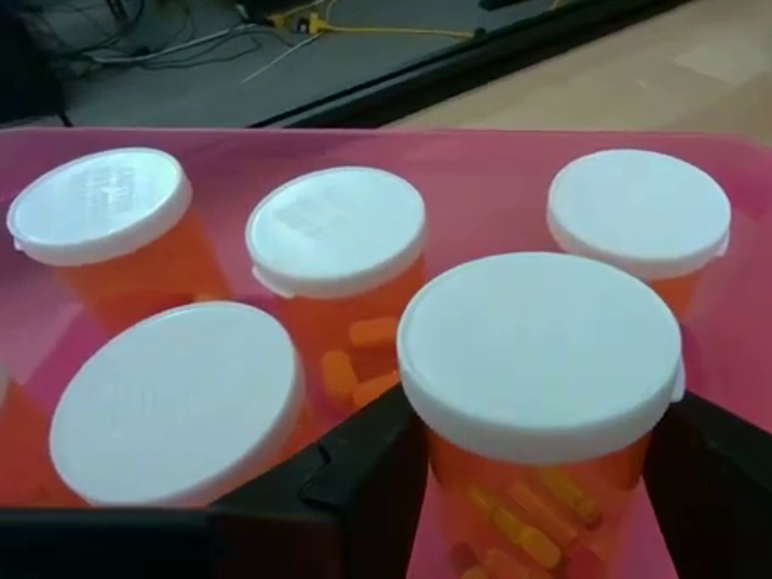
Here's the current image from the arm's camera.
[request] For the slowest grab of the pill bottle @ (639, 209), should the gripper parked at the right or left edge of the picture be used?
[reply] Left
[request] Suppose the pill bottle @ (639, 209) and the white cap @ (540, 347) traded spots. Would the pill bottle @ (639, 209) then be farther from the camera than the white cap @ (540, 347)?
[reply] No
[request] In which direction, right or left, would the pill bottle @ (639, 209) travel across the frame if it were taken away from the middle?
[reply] Right
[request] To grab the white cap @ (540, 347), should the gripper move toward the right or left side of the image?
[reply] Right
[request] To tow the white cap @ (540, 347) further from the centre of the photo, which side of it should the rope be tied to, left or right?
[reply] Right
